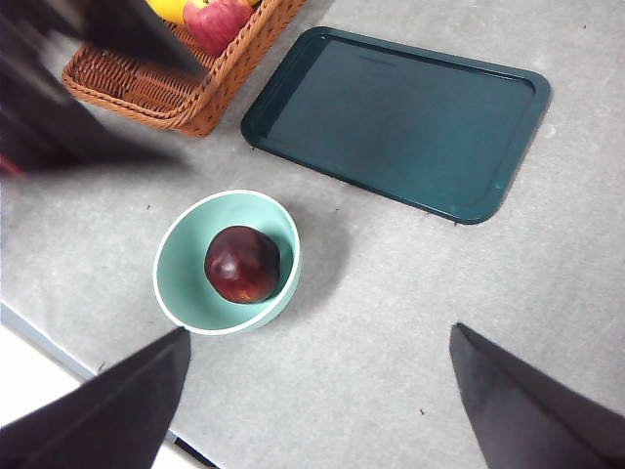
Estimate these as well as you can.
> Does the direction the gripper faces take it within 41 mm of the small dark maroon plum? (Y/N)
N
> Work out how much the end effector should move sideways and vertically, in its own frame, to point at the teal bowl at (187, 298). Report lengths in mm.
left by 109 mm / down by 110 mm
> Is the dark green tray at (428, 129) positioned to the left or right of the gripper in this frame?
right
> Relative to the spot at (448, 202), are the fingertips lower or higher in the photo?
lower
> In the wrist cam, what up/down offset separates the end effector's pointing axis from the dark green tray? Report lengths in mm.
up by 14 mm
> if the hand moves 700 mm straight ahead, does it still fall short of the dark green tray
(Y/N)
N
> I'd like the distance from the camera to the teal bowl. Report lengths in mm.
about 363 mm
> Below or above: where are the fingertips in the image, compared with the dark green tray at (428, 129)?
below
